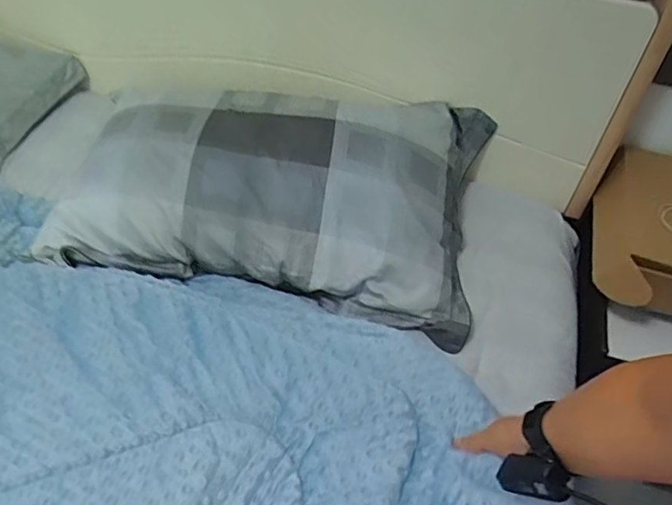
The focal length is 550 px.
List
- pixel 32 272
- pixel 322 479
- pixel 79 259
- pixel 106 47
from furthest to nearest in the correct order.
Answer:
1. pixel 106 47
2. pixel 79 259
3. pixel 32 272
4. pixel 322 479

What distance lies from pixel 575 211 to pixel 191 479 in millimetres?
865

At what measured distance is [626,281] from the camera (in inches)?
40.18

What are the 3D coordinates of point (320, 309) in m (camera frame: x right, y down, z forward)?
(-0.023, 0.086, 0.838)

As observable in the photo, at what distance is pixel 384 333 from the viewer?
29.05 inches

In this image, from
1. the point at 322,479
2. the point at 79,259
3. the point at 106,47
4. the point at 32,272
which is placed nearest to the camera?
the point at 322,479

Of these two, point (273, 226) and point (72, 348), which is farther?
point (273, 226)

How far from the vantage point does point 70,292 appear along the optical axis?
720mm

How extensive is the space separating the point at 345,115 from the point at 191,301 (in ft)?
1.289

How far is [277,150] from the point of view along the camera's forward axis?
845 mm

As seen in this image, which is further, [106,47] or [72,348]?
[106,47]

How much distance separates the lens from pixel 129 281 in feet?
2.480

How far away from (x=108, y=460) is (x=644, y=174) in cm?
101.8

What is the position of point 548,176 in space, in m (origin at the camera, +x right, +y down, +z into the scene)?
(0.417, -0.149, 1.084)

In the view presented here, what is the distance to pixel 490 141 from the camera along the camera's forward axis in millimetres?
1016

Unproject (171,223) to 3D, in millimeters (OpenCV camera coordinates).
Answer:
(-243, -42, 819)

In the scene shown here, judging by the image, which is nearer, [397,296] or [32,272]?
[32,272]

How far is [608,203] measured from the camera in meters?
1.056

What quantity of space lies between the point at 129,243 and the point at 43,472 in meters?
0.347

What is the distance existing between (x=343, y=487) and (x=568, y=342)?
0.450 meters

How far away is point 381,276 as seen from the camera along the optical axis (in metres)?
0.828

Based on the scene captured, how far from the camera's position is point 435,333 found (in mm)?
839

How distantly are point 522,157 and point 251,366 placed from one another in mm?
659
